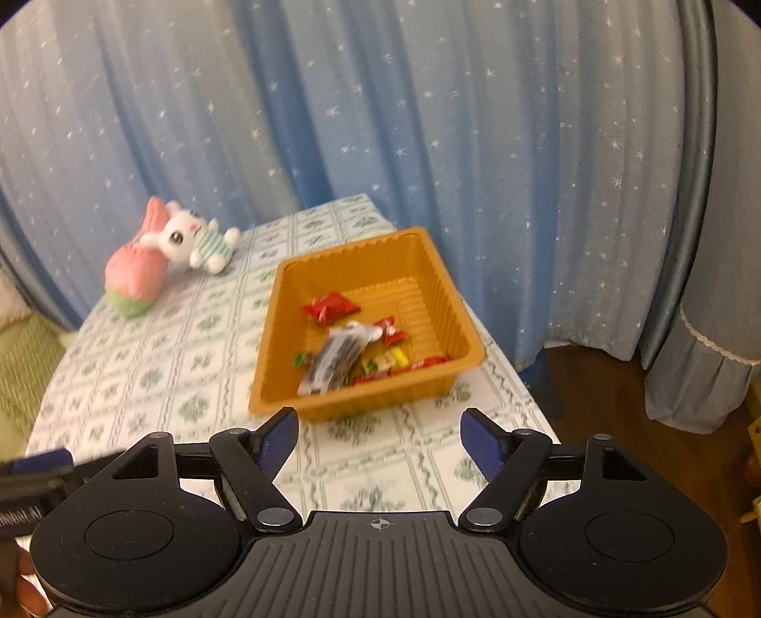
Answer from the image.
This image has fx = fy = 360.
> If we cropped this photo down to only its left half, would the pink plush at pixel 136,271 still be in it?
yes
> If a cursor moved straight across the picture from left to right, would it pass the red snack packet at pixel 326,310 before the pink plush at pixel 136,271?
no
